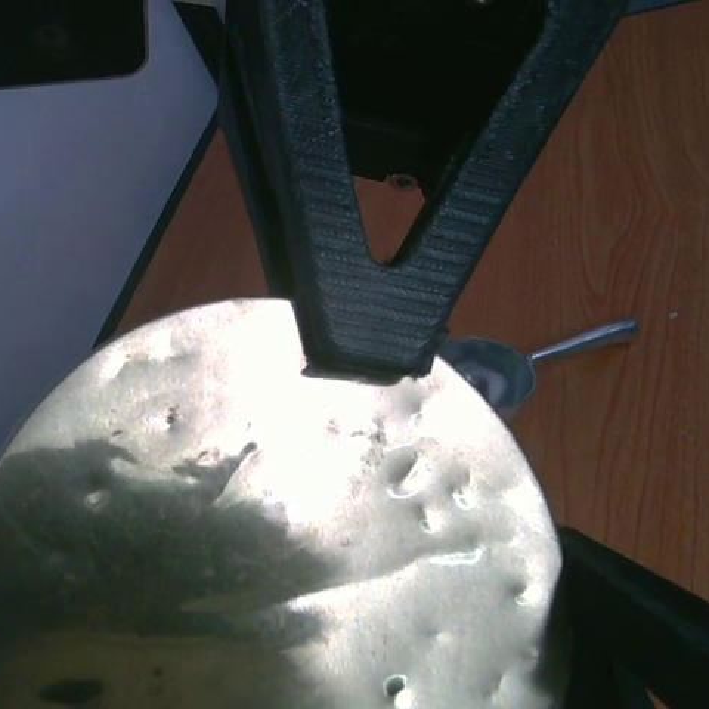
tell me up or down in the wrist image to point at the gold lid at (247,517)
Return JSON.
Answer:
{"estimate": "up"}
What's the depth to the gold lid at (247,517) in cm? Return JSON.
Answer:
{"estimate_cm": 7.7}
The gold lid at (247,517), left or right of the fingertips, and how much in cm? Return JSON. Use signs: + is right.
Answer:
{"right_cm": -0.4}
